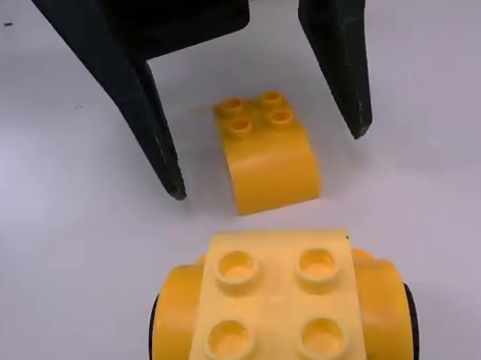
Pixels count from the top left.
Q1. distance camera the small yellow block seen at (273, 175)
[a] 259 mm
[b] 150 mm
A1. b

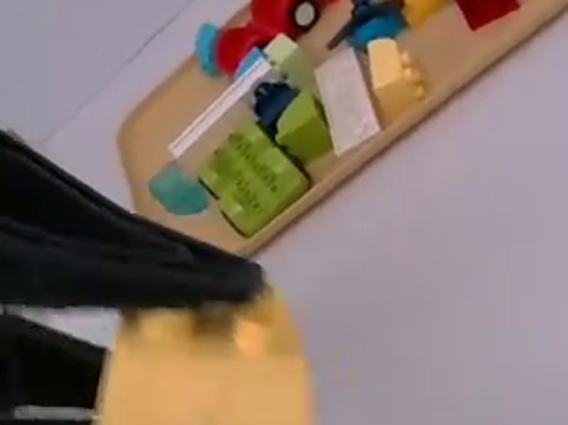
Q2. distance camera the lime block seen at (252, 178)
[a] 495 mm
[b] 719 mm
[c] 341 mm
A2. a

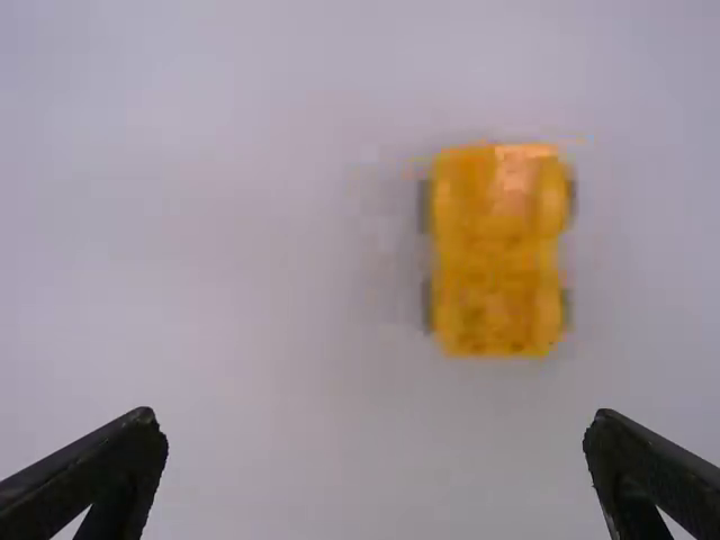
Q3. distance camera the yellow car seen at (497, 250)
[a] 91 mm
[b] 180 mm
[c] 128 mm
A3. b

